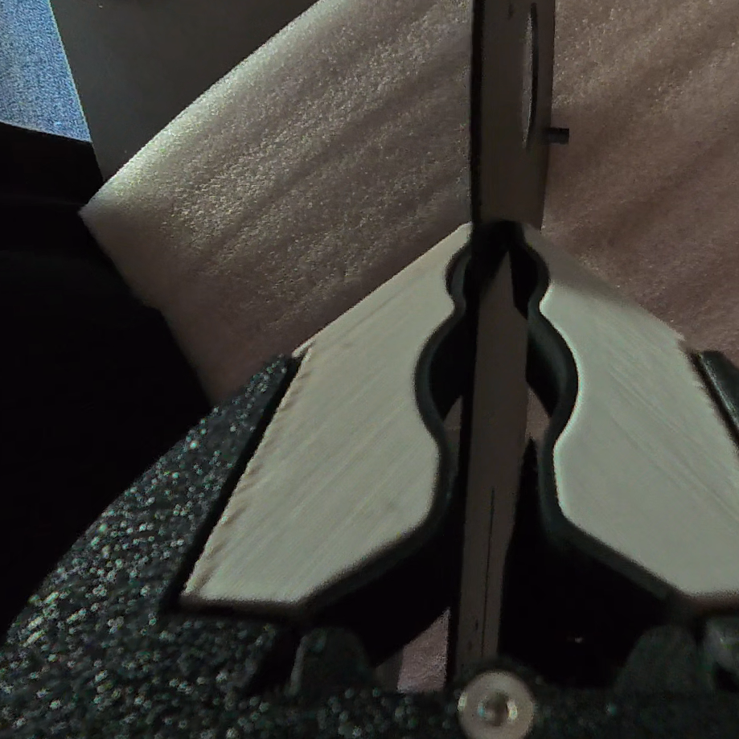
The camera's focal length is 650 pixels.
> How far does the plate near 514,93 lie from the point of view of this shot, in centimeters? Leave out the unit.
12.5
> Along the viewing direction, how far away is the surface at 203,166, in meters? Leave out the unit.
0.289
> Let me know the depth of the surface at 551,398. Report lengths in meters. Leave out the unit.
0.100
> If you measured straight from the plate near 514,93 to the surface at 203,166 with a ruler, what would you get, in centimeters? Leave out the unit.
19.3
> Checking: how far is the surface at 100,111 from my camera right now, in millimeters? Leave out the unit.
314
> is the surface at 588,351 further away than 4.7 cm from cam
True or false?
true
